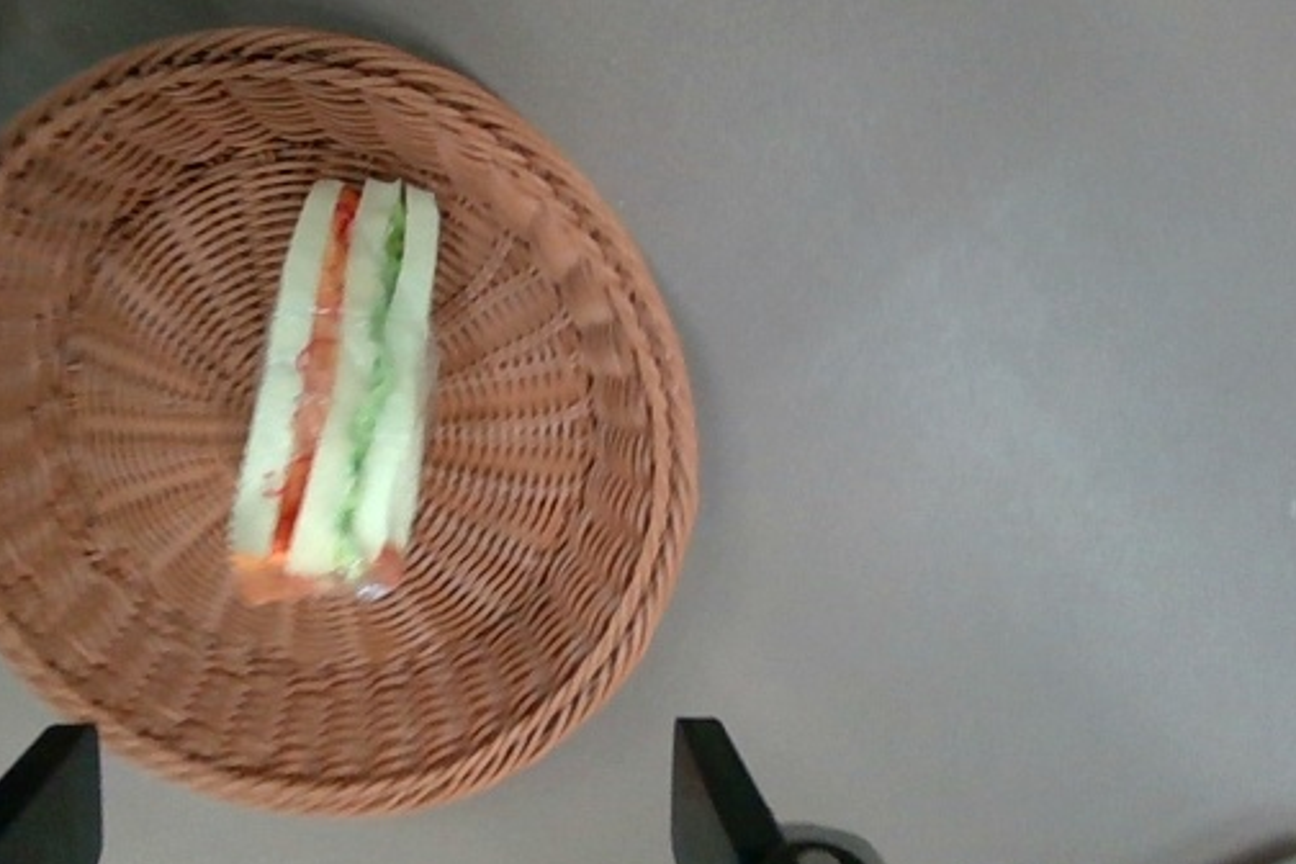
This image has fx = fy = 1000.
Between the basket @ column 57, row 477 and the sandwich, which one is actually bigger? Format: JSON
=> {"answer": "basket"}
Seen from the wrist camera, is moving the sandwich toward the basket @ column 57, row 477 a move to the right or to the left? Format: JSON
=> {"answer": "left"}
